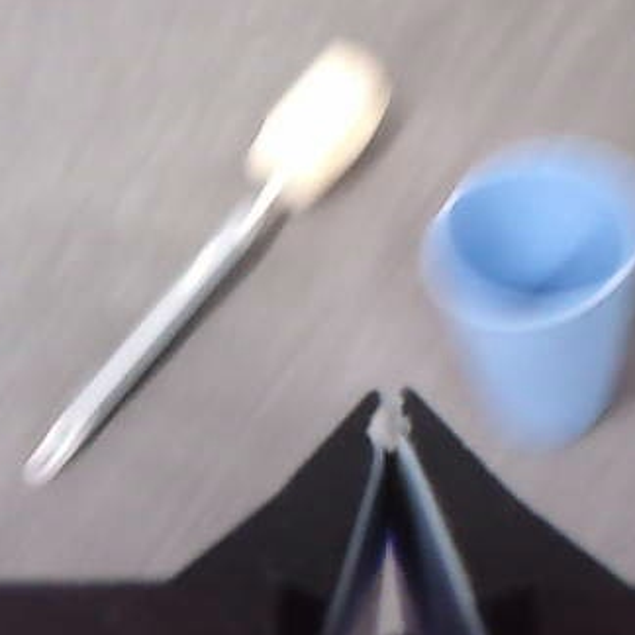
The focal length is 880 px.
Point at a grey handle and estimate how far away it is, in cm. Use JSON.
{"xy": [255, 214], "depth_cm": 51.7}
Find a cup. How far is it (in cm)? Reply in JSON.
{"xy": [536, 245], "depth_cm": 38.4}
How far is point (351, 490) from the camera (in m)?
0.10
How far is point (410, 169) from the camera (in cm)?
53.7
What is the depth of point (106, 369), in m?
0.46
